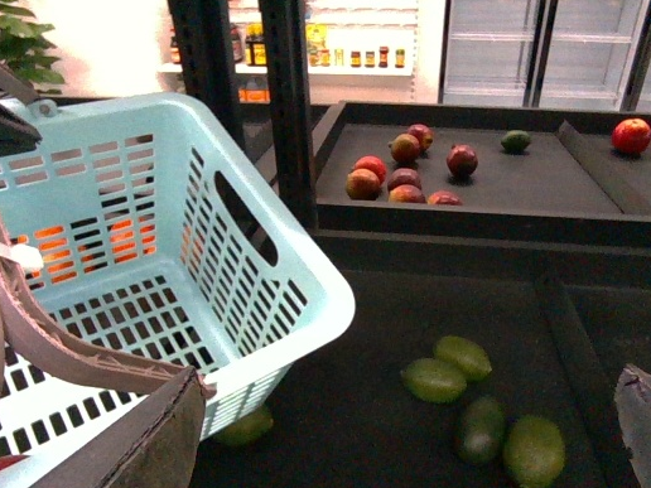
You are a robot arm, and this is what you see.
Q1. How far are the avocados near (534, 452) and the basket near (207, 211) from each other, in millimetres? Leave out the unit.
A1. 422

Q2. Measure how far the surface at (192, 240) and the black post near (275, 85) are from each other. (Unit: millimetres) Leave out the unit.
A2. 281

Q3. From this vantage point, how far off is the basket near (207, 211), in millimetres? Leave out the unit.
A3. 478

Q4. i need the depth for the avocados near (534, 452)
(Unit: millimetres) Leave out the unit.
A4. 517

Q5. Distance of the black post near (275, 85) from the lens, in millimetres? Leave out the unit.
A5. 700

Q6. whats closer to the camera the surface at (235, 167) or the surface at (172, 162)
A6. surface at (235, 167)

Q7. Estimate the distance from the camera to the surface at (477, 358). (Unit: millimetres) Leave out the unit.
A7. 652

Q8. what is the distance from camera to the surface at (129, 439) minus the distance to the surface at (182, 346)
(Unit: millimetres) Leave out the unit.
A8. -433

